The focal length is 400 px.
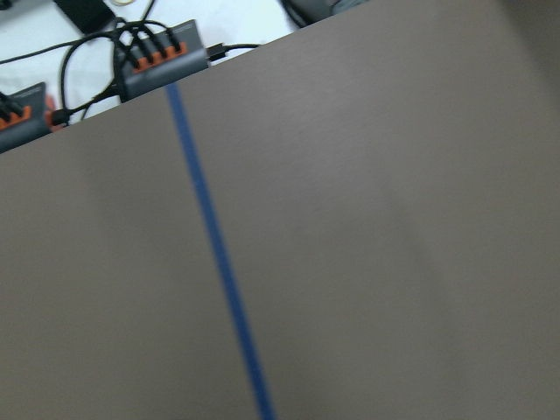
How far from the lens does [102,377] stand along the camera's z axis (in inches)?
11.16

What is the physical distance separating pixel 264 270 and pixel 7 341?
0.650ft

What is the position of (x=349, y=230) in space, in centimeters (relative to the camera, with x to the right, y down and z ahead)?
(4.8, 1.5, 28.2)

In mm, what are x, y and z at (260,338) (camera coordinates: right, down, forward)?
(-14, 89, 277)

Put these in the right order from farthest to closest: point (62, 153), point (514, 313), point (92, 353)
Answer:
point (62, 153) > point (92, 353) > point (514, 313)

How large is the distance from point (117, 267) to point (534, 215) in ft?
0.96

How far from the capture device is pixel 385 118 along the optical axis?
0.29 m

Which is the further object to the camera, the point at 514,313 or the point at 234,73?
the point at 234,73

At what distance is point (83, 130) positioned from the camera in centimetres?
32.2

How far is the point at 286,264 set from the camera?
283 mm

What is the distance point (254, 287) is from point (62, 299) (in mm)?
144

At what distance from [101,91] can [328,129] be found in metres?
0.25

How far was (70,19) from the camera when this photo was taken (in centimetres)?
43.9

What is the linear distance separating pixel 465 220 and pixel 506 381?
0.10 m

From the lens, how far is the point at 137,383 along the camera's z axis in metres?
0.28

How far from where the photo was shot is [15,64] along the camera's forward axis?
1.465 feet

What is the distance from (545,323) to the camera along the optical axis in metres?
0.26

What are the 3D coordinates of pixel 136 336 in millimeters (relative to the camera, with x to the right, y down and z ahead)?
(-103, 90, 286)

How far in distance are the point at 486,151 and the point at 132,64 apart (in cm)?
31.6

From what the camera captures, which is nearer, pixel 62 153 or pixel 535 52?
pixel 535 52

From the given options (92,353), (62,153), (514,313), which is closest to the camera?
(514,313)

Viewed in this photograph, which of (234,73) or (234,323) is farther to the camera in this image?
(234,73)

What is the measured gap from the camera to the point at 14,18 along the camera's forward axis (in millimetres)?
461
